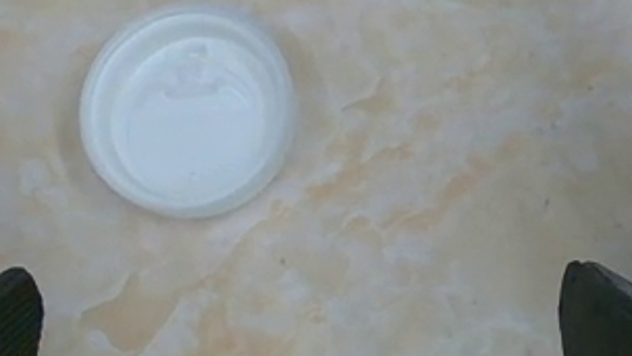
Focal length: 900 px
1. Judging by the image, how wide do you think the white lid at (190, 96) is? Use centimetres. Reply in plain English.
A gripper closing on the white lid at (190, 96) needs an opening of about 9.3 centimeters.
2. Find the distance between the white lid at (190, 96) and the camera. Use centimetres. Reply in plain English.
The white lid at (190, 96) appears at a camera distance of 40.0 centimeters.
